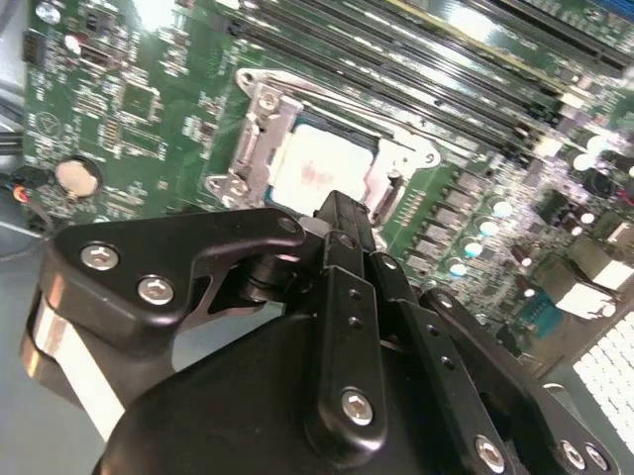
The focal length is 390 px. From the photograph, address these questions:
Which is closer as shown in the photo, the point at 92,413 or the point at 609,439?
the point at 92,413

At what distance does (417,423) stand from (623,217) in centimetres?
19.3

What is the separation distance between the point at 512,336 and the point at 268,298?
19.1cm

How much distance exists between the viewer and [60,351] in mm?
71

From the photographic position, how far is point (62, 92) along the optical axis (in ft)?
0.61

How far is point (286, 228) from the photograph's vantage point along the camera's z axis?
0.360 ft

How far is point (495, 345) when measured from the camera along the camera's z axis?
0.348 ft

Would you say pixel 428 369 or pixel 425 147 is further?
pixel 425 147

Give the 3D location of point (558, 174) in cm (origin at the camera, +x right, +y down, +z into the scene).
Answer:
(12.3, -3.1, 19.8)

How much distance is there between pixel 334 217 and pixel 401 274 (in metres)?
0.03

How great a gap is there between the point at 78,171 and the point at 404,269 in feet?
0.60

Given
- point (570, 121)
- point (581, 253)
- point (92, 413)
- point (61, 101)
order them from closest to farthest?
point (92, 413) → point (570, 121) → point (61, 101) → point (581, 253)

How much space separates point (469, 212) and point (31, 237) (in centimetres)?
23.9

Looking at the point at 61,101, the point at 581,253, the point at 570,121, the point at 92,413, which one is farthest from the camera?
the point at 581,253

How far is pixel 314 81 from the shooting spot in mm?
177

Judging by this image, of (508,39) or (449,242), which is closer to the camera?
(508,39)

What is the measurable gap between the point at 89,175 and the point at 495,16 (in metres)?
0.20

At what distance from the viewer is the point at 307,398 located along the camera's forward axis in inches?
2.59

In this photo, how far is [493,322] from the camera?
0.812 feet

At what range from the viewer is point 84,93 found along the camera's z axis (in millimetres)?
185

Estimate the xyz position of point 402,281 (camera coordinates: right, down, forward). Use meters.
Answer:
(0.026, 0.014, 0.118)

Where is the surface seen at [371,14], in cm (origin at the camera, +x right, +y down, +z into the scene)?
(2.4, -9.3, 16.3)

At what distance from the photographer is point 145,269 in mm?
72
